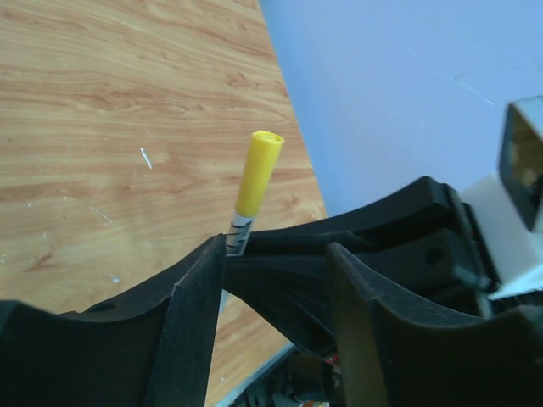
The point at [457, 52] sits 563 millimetres from the camera.
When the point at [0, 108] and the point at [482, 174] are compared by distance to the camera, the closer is the point at [0, 108].
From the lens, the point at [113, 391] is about 58 millimetres away.
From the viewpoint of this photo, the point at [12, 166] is 283 millimetres away.
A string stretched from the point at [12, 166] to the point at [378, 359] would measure 334 millimetres.
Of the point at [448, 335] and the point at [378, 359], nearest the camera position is the point at [448, 335].
